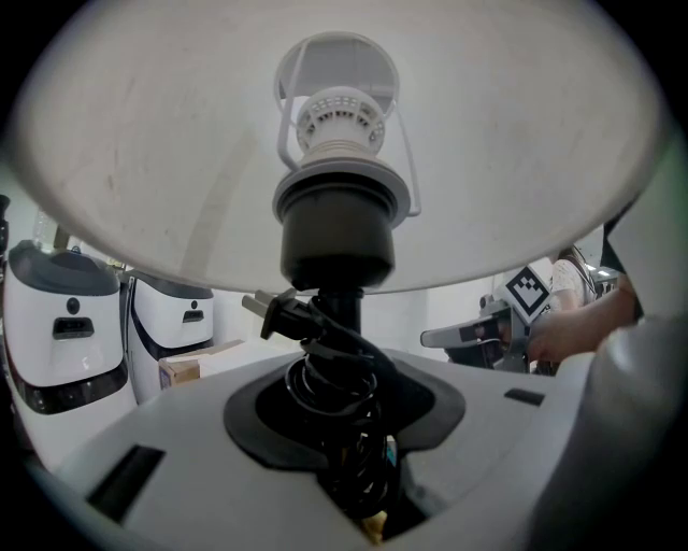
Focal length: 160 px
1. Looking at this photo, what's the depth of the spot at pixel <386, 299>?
The depth of the spot at pixel <386, 299> is 1099 mm.
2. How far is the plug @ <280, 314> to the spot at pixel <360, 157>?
Between the plug @ <280, 314> and the spot at pixel <360, 157>, the distance is 103 mm.
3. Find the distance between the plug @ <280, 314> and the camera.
The camera is separated from the plug @ <280, 314> by 89 mm.
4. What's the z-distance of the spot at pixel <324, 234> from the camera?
The camera is separated from the spot at pixel <324, 234> by 84 mm.
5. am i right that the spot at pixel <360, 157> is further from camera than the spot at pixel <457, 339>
No
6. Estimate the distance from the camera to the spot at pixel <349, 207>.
In this image, the depth of the spot at pixel <349, 207> is roughly 89 mm.
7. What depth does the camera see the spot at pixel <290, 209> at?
The camera is separated from the spot at pixel <290, 209> by 97 mm.
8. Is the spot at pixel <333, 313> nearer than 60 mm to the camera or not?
No
